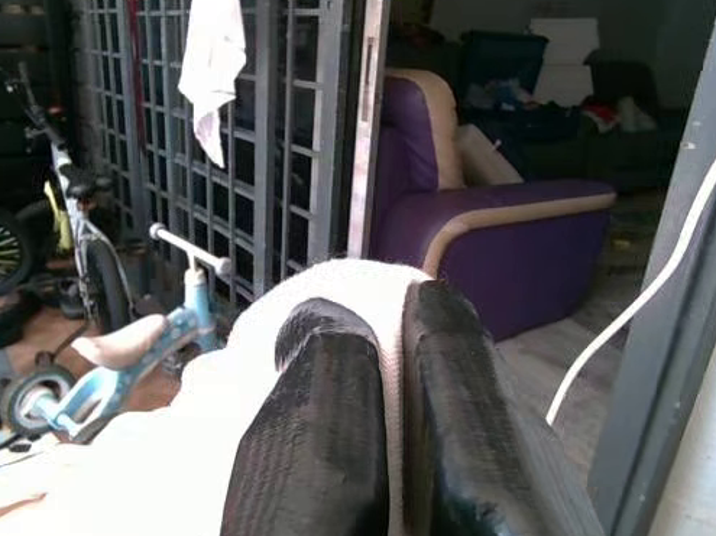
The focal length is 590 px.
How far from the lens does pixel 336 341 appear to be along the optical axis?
76mm

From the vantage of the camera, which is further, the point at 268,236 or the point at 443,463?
the point at 268,236

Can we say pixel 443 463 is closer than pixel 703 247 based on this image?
Yes

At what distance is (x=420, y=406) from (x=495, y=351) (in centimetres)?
1.4

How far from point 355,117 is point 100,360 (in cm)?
74.9

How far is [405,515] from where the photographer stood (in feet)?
0.230

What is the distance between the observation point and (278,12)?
1154 mm

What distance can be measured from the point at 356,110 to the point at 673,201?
2.345 feet

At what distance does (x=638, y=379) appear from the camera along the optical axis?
74.6 cm

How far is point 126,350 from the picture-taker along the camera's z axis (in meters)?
1.266

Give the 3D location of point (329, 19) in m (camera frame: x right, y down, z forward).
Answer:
(-0.053, -0.455, 1.068)

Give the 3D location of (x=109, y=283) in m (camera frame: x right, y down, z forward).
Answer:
(-0.629, 0.040, 1.453)

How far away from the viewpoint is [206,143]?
4.652 ft

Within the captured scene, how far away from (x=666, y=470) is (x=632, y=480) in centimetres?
4.4

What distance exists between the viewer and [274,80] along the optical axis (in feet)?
3.932

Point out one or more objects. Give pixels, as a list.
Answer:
- purple armchair [508,243]

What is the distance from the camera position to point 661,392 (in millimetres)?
733

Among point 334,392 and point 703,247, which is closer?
point 334,392
